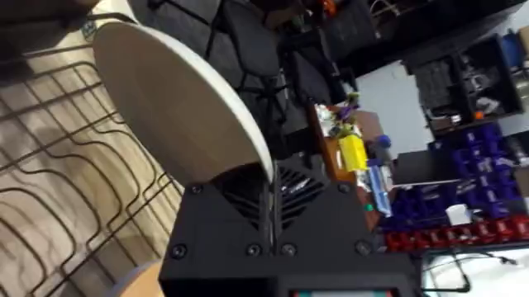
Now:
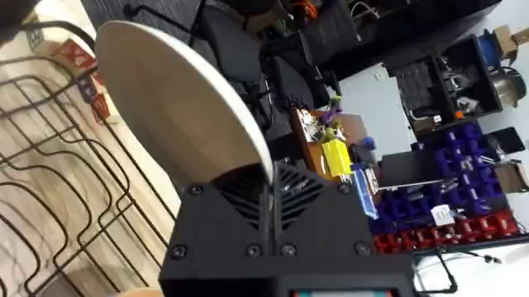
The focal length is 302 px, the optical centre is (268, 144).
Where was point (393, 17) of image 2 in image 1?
[413, 15]
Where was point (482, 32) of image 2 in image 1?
[506, 32]
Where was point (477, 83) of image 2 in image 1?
[498, 84]
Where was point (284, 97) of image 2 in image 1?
[302, 92]
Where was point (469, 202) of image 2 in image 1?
[485, 204]
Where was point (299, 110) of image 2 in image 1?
[317, 105]
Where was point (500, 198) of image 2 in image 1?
[519, 201]
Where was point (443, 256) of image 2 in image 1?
[457, 255]
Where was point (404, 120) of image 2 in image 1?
[421, 119]
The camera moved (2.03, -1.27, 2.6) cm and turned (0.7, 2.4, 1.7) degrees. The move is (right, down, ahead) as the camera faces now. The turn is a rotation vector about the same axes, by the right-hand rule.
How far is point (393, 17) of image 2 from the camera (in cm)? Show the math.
In image 1: (413, 15)
Lens distortion: small
Corrected for the turn = (413, 15) rotated by (-0.7, -2.4, -1.7) degrees = (393, 18)
Shift in y = 18 - 17 = 1 px, too small to triangulate
Depth ~ 299.6 cm
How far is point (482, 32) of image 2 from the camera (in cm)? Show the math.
In image 1: (506, 32)
Lens distortion: small
Corrected for the turn = (506, 32) rotated by (-0.7, -2.4, -1.7) degrees = (482, 33)
Shift in y = 33 - 32 = 1 px, too small to triangulate
Depth ~ 279.3 cm
